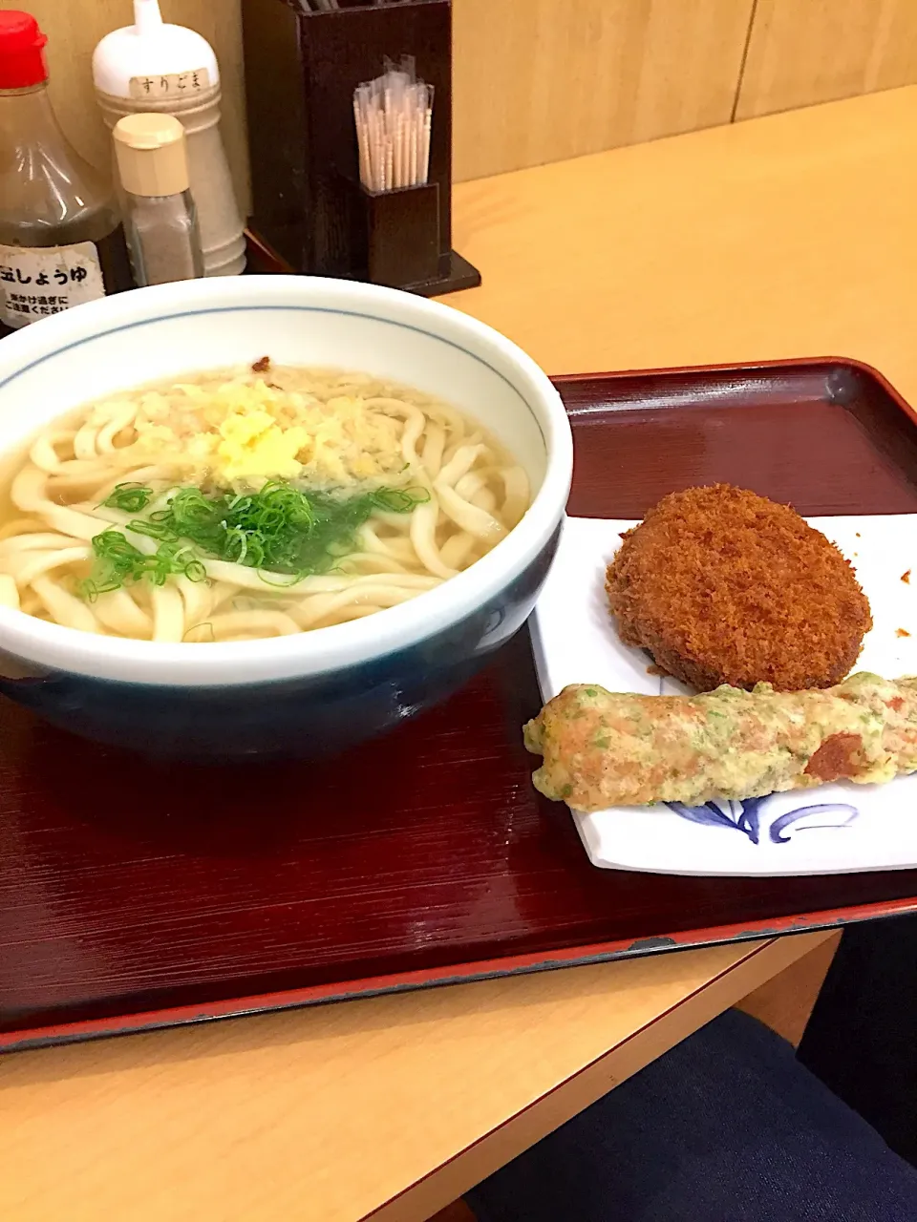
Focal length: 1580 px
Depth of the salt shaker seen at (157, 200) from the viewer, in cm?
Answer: 67.3 cm.
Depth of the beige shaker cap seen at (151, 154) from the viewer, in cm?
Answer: 64.7 cm.
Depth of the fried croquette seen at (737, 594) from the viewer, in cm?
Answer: 54.4 cm.
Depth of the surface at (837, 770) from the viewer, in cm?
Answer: 49.4 cm.
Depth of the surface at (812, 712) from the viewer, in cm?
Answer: 50.0 cm.
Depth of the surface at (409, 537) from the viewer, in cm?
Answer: 52.9 cm.
